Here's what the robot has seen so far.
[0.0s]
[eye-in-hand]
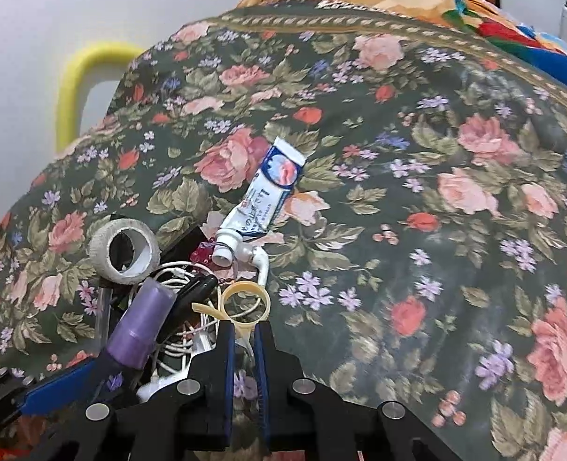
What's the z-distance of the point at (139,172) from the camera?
about 232 millimeters
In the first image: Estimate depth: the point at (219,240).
about 174 millimeters
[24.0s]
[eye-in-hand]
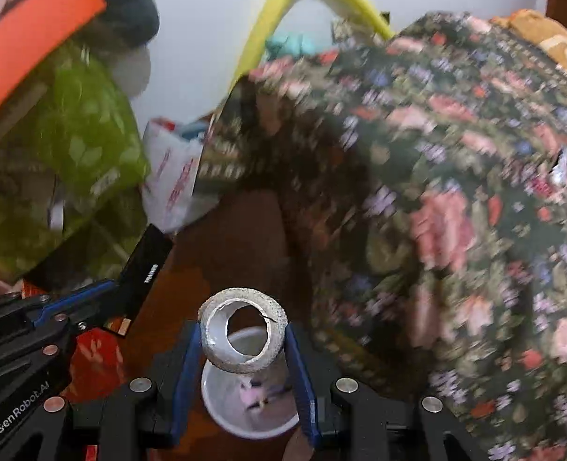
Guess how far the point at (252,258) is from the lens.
about 741 millimeters
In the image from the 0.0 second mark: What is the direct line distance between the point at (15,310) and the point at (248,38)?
about 413 millimeters
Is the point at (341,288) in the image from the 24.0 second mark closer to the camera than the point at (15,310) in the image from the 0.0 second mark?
no
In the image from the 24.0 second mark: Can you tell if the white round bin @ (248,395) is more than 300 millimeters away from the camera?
yes
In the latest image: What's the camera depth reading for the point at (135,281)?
about 157 millimeters
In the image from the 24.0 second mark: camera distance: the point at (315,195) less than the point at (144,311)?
yes
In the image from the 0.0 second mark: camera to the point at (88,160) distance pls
about 240 millimeters
